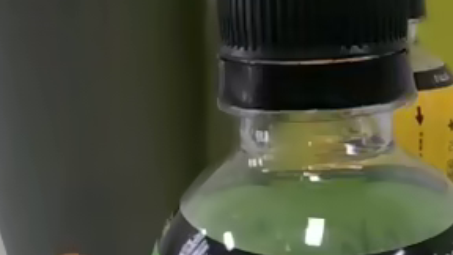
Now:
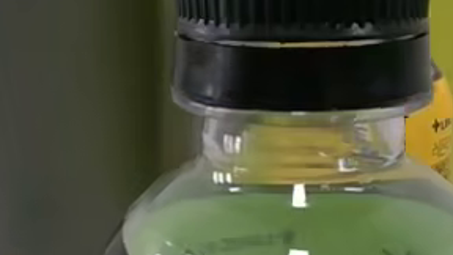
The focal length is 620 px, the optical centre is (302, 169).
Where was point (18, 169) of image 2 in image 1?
[79, 173]
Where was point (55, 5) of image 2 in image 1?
[113, 25]
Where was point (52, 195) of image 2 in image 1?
[110, 198]
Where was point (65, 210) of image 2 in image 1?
[121, 211]
